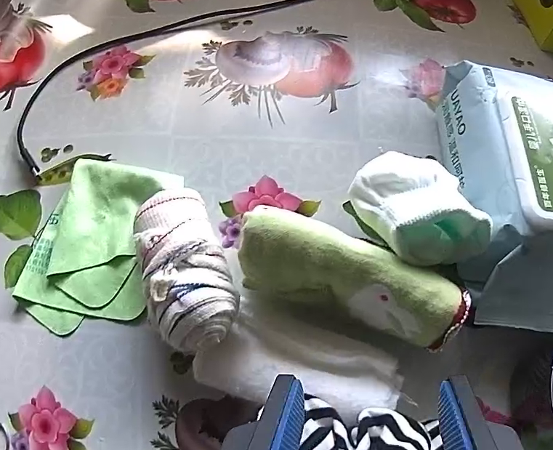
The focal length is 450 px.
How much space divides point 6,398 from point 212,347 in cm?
14.1

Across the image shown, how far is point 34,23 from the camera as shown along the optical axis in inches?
12.11

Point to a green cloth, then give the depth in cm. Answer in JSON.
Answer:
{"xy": [94, 238], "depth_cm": 25.7}

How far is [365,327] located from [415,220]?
7.4cm

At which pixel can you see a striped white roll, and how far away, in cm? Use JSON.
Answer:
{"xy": [184, 278], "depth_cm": 20.5}

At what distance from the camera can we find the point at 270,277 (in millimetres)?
213

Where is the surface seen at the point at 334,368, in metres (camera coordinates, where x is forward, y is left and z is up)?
(0.209, -0.027, -0.070)

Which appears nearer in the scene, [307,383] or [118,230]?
[307,383]

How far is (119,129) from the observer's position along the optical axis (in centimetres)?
29.3

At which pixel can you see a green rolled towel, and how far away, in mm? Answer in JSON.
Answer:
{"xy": [340, 274], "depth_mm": 202}

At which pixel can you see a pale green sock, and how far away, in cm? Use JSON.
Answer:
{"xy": [416, 209], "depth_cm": 20.3}

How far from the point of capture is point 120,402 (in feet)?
0.732

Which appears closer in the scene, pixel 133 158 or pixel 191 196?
pixel 191 196

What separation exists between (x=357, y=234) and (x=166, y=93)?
16.9cm

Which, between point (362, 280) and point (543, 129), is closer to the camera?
point (362, 280)

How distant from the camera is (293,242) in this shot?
20.2cm

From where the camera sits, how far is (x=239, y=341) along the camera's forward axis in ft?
0.726

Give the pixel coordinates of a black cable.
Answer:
(196,19)

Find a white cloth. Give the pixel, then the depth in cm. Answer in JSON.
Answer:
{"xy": [296, 360], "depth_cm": 21.4}

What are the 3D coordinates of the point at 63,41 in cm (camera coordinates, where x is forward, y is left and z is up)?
(32.3, 18.4, 15.5)

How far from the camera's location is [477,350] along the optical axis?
9.24 inches

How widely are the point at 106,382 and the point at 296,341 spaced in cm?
11.1

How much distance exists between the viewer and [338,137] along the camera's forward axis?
0.292 metres
